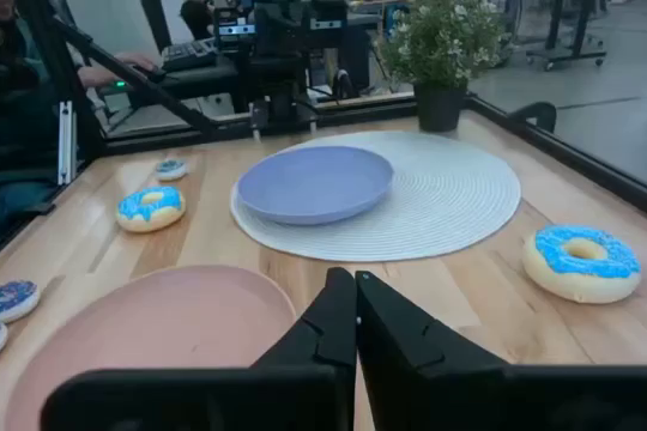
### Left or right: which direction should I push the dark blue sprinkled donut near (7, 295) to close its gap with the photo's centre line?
right

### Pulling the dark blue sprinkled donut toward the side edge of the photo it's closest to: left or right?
left

